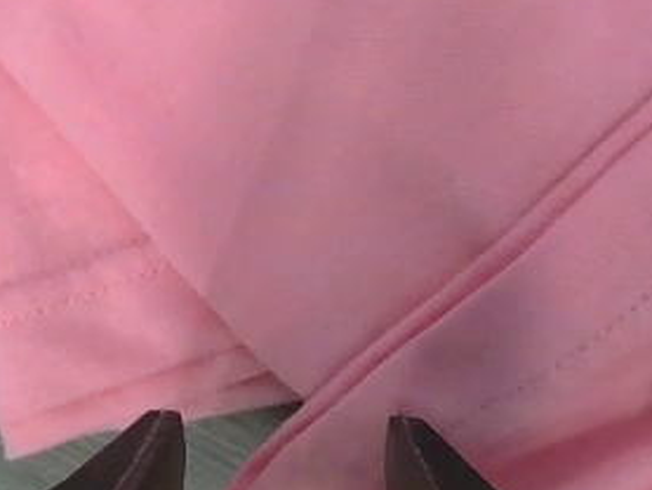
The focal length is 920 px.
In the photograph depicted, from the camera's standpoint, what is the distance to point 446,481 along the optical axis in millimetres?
109

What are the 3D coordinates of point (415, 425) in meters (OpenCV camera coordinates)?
(0.013, 0.027, 0.136)

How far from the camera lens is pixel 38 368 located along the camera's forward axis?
6.16 inches

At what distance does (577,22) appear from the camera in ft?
0.456

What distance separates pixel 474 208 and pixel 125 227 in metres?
0.058

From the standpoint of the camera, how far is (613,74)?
0.138 m

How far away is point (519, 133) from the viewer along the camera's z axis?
0.142 metres

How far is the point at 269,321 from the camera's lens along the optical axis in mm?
152

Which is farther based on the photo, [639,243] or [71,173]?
[71,173]

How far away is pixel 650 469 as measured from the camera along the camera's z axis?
0.466ft

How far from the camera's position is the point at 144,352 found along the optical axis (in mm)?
155

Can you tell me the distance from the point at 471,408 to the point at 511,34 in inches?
2.25

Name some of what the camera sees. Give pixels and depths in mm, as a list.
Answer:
- pink shirt [481,48]: 142 mm

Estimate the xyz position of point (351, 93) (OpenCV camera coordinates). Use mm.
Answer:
(4, -23, 146)

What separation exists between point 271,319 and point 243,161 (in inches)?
1.02

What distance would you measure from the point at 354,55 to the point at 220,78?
0.022 m
